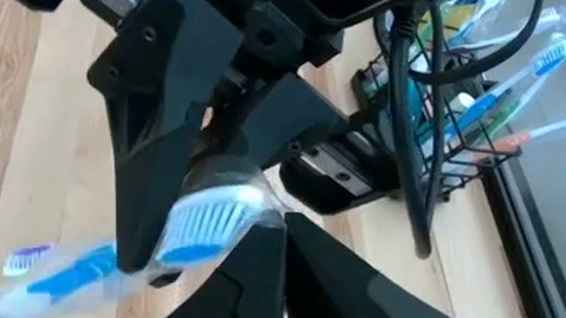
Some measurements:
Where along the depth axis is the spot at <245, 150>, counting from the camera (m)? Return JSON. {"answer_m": 0.161}
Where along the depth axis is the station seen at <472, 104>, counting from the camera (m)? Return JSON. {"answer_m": 0.439}
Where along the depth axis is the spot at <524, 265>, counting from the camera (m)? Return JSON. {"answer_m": 0.518}
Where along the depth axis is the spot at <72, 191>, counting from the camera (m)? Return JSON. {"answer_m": 0.338}
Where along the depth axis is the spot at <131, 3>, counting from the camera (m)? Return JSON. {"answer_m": 0.151}
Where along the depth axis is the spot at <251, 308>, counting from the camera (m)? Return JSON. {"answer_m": 0.063}
